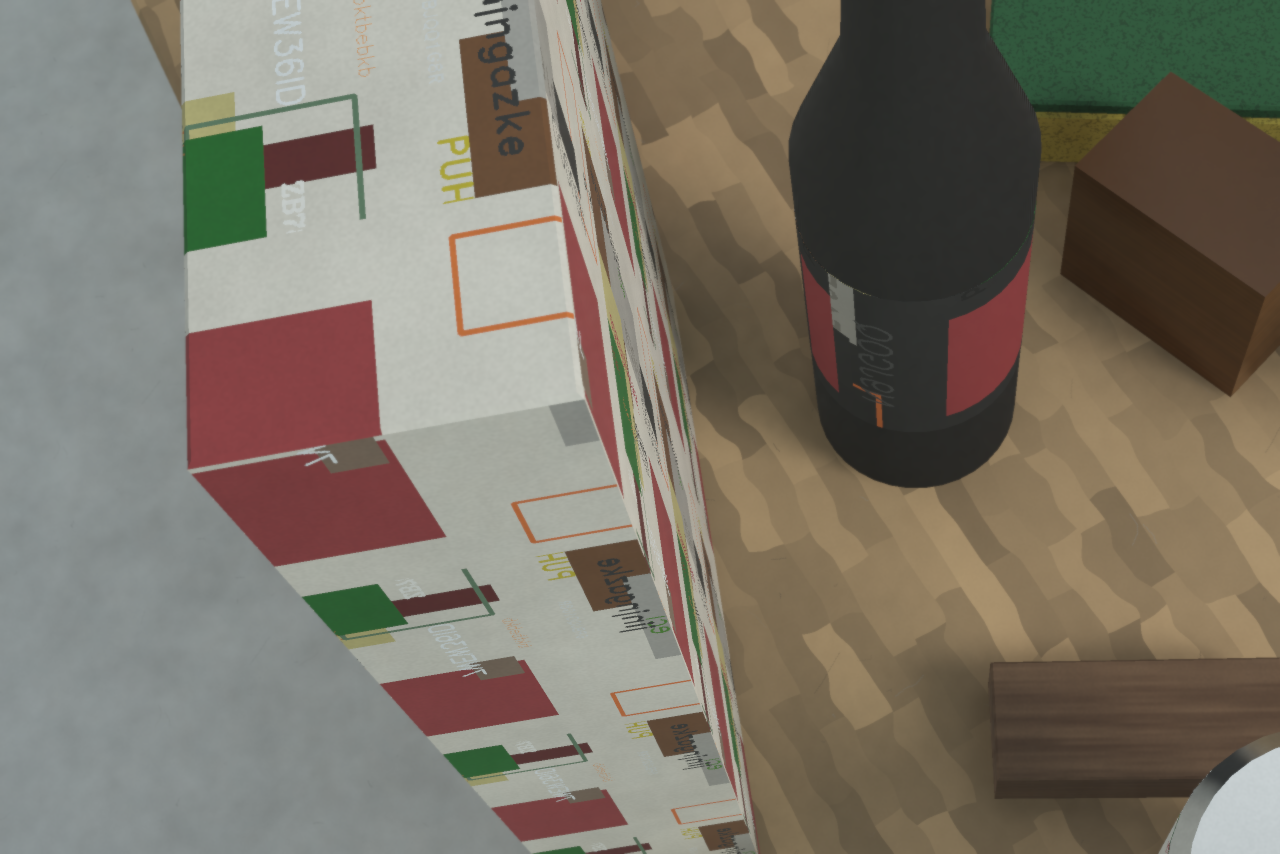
Of the spot at (930, 552) and the spot at (470, 63), the camera is closer to the spot at (470, 63).
Looking through the camera, the block near (1183, 231) is about 19.6 in away.
The distance from the spot at (346, 788) to the block near (1183, 231) is 32.1 in.
Comparing how far the spot at (832, 281) and the spot at (899, 684) are from the camera, the nearer is the spot at (832, 281).
The z-distance from the camera to the spot at (274, 560) is 10.6 in.
